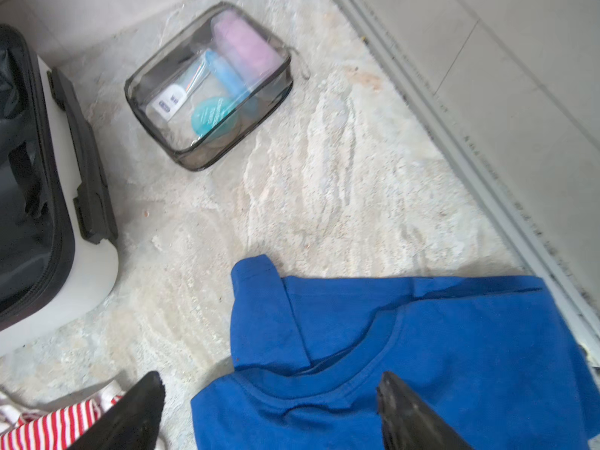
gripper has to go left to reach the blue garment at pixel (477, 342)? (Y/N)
N
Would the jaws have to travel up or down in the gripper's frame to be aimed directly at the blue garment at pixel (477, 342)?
Down
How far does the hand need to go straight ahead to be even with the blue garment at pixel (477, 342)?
8.6 cm
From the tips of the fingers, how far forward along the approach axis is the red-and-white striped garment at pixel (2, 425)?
10.3 cm
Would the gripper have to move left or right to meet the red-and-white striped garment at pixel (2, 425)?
Left
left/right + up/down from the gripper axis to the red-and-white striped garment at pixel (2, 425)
28.5 cm to the left; 20.5 cm down
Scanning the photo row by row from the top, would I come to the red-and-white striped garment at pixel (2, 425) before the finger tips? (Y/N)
N
